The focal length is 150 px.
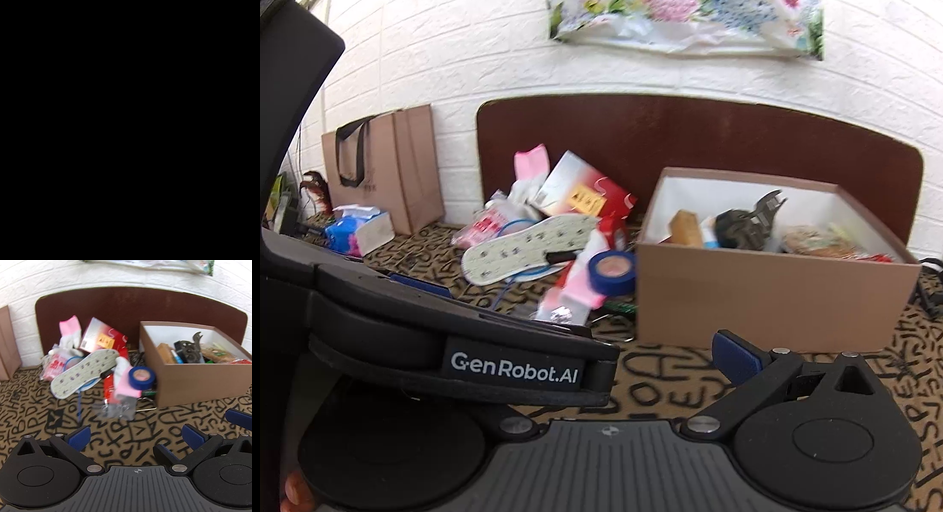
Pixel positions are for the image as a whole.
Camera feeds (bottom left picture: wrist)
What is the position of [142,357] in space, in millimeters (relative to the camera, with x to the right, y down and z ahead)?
(46, -81, 405)

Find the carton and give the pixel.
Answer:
[102, 337]

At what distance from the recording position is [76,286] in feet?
1.190

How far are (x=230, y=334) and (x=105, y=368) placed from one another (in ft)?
1.749

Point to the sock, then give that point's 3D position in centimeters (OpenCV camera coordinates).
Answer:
[126,384], at (0.1, -0.4, 31.2)

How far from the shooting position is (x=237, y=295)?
39.7cm

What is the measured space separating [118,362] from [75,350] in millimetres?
139

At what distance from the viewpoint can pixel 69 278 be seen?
34.2cm

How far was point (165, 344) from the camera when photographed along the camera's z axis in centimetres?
34.6

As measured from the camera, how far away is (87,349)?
0.369 meters

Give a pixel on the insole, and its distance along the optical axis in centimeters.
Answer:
[86, 372], 36.7 centimeters

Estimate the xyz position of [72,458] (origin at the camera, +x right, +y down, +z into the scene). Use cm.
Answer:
(-2.9, 3.8, 6.7)

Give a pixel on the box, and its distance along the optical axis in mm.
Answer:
[204,380], 271 mm

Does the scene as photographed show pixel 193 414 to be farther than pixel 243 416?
Yes

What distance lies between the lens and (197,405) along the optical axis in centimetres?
31.5

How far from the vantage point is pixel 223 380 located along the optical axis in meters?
0.278

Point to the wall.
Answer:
[24,285]

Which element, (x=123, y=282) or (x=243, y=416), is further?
(x=123, y=282)

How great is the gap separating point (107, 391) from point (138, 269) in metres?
0.396

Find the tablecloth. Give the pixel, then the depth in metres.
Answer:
[33, 415], 0.290 metres

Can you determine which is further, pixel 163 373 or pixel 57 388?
pixel 57 388

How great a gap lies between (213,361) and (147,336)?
19.0cm

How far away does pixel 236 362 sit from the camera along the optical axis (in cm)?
29.0
